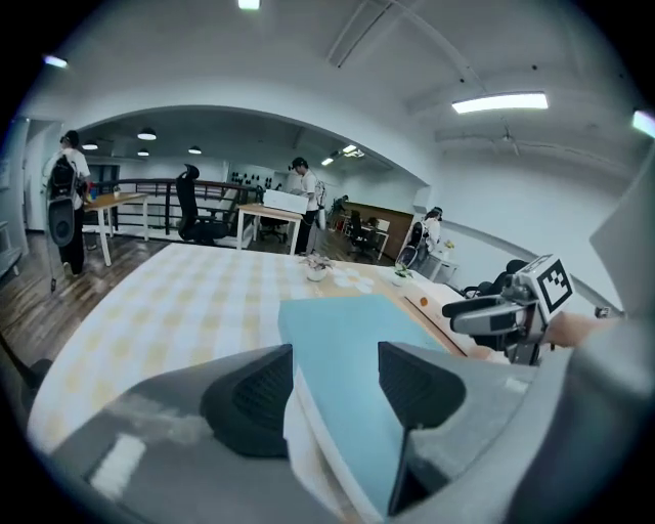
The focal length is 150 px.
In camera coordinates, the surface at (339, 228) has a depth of 6.0 m.
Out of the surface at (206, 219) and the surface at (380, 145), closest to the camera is the surface at (206, 219).
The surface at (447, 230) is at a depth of 2.7 m.
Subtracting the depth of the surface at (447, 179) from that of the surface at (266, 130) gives 1.7 m.
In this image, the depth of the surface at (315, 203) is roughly 2.3 m.
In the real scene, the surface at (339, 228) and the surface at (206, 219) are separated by 4.9 m, point to point.
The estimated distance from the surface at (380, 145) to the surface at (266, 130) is 4.7 m.
